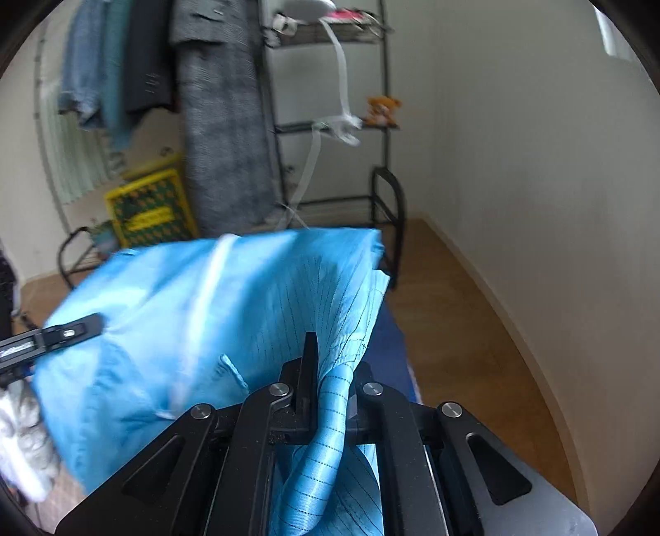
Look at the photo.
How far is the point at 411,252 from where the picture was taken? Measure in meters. 1.045
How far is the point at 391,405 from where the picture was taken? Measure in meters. 0.065
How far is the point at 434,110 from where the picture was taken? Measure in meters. 0.846
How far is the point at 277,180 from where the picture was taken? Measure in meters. 0.744
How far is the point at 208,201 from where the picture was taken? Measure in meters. 0.529
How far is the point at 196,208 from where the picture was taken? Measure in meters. 0.535
